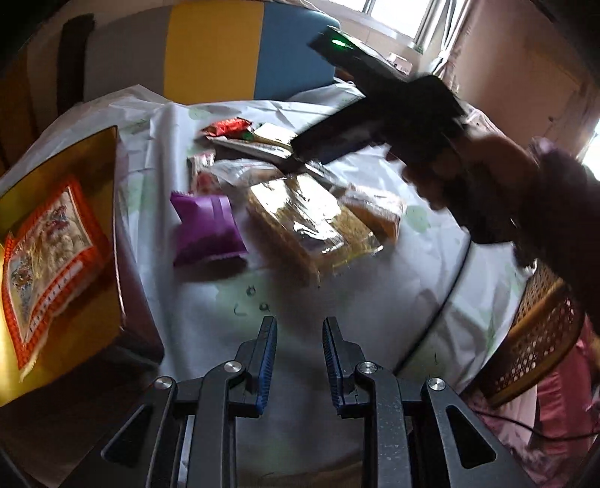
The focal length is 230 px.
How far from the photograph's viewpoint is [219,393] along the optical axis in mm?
62

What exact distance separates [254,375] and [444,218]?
33.1 cm

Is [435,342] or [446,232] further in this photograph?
[446,232]

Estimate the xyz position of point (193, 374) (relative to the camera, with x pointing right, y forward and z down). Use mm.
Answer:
(-63, 117, 68)

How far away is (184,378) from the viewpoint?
0.12 meters

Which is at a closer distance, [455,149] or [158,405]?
[158,405]

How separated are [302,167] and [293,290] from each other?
12.9cm

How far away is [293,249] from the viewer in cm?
16.2

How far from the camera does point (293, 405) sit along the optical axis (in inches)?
4.74

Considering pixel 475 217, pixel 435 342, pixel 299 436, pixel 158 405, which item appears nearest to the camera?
pixel 158 405

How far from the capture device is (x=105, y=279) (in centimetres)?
13.2

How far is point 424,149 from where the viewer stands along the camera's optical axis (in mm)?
130

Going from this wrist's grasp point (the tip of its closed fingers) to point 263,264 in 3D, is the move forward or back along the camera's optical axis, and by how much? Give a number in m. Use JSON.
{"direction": "forward", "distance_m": 0.040}

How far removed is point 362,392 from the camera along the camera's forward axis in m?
0.07

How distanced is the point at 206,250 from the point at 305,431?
0.13m

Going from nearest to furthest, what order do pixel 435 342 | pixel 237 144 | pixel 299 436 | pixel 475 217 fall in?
pixel 299 436, pixel 475 217, pixel 435 342, pixel 237 144

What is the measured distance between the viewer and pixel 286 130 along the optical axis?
286mm

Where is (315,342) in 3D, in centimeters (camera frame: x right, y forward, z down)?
(1.1, 14.6, 5.3)

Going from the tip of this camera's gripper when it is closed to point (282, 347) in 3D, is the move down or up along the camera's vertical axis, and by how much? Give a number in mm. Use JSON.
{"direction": "down", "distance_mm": 19}

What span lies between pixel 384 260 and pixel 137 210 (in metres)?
0.24

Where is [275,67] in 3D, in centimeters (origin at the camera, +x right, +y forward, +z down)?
(-9.4, 69.7, -80.8)

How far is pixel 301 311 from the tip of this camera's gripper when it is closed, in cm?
2.6

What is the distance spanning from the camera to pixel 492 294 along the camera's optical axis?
0.22 m

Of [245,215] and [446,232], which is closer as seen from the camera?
[245,215]

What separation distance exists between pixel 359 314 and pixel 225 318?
9.7 centimetres

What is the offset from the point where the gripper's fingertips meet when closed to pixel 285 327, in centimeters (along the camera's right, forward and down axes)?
(-0.9, 1.6, 0.8)

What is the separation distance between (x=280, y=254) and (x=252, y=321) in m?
0.06
